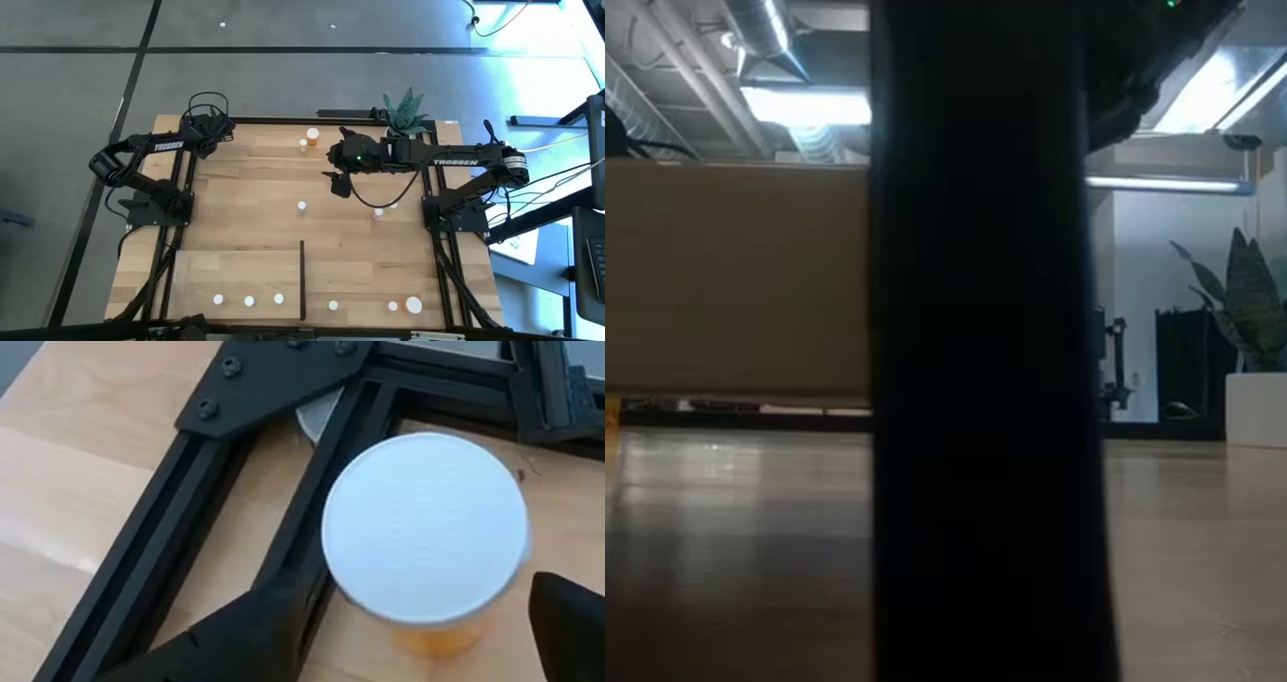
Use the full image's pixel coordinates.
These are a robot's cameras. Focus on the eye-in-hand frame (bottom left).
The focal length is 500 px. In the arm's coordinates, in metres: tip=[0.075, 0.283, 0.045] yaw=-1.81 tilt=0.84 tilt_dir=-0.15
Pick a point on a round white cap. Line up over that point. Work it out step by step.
Round white cap: pixel (425, 530)
Spot straight below the gripper: (416, 602)
Offset right in the image ≈ 0.003 m
Offset up in the image ≈ 0.014 m
Image right, in the arm's axes = (cos(yaw), sin(yaw)) = (cos(-1.81), sin(-1.81)) = (-0.237, -0.972)
Image up, in the arm's axes = (-sin(yaw), cos(yaw)) = (0.972, -0.237)
Move = offset right × image right + offset up × image up = 0.003 × (-0.237, -0.972) + 0.014 × (0.972, -0.237) = (0.013, -0.006) m
New position = tip + move = (0.075, 0.283) + (0.013, -0.006) = (0.088, 0.277) m
Distance to move = √(0.013² + (-0.006)²) = 0.014 m
Lined up before moving (within 0.02 m)? 0.014 < 0.02, so yes
